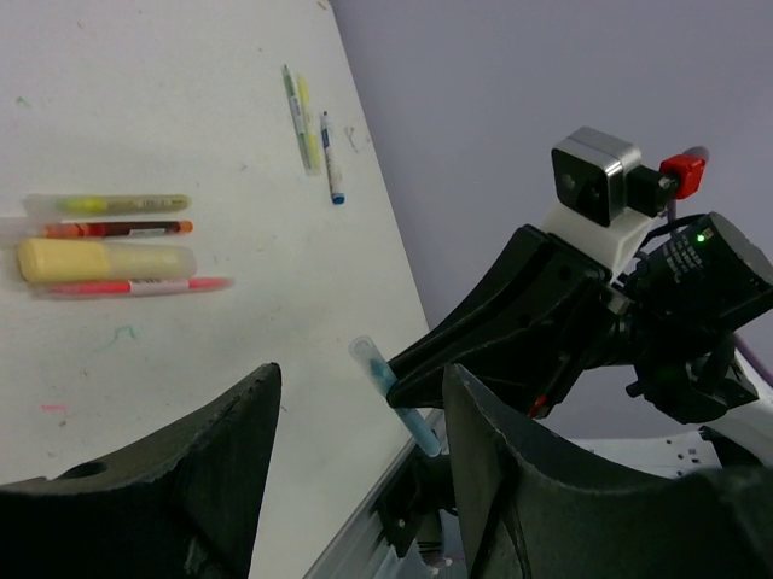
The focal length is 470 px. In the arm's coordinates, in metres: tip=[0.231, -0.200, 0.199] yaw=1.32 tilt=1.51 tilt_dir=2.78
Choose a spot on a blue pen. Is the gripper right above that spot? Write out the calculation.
Blue pen: pixel (364, 350)
Going straight down, the gripper lands at: (17, 456)
Error right in the image ≈ 0.060 m
Error up in the image ≈ 0.044 m
Image right, in the arm's axes = (cos(yaw), sin(yaw)) = (cos(1.32), sin(1.32)) = (0.248, 0.969)
Image up, in the arm's axes = (-sin(yaw), cos(yaw)) = (-0.969, 0.248)
Move = error right × image right + error up × image up = 0.060 × (0.248, 0.969) + 0.044 × (-0.969, 0.248) = (-0.028, 0.069) m
New position = tip + move = (0.231, -0.200) + (-0.028, 0.069) = (0.203, -0.131) m
Distance to move = √((-0.028)² + 0.069²) = 0.074 m
Lined up (within 0.02 m)? 0.074 ≥ 0.02, so no
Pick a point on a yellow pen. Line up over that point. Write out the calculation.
Yellow pen: pixel (63, 205)
Going straight down, the gripper lands at: (17, 456)
Error right in the image ≈ -0.034 m (measured parallel to the ground, though from here the point appears right of the landing spot)
Error up in the image ≈ 0.138 m
Image right, in the arm's axes = (cos(yaw), sin(yaw)) = (cos(1.32), sin(1.32)) = (0.248, 0.969)
Image up, in the arm's axes = (-sin(yaw), cos(yaw)) = (-0.969, 0.248)
Move = error right × image right + error up × image up = -0.034 × (0.248, 0.969) + 0.138 × (-0.969, 0.248) = (-0.142, 0.001) m
New position = tip + move = (0.231, -0.200) + (-0.142, 0.001) = (0.089, -0.199) m
Distance to move = √((-0.142)² + 0.001²) = 0.142 m
Already lined up (within 0.02 m)? 0.142 ≥ 0.02, so no
